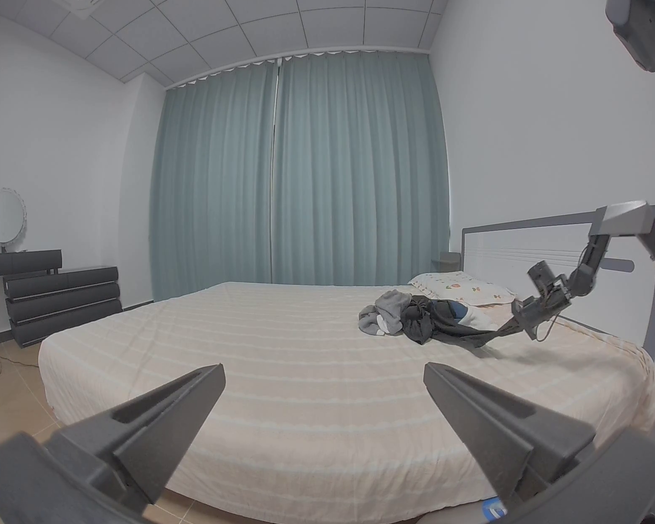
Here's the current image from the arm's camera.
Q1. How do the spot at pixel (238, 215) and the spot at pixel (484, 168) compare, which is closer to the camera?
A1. spot at pixel (484, 168)

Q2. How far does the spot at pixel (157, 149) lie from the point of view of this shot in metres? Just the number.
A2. 2.08

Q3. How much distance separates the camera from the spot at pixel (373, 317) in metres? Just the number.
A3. 0.81

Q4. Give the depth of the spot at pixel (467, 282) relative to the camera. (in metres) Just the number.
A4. 1.10

